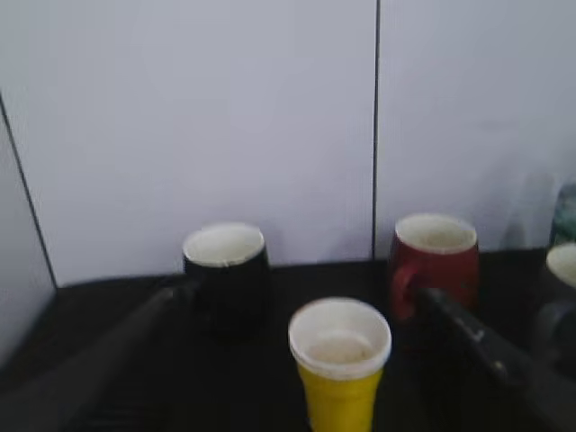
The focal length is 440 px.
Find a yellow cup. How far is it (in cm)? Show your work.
Location: (341, 373)
Edges: (296, 364), (384, 364)
Size in the image = 384 - 296 = 88 px
Physical size ~ 5.8 cm
Depth = focal length * physical size / size in the image = 440 * 5.8 / 88 = 29.0 cm
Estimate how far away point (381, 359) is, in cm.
29.3
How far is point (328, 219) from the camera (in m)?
0.551
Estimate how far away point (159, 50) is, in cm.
47.6
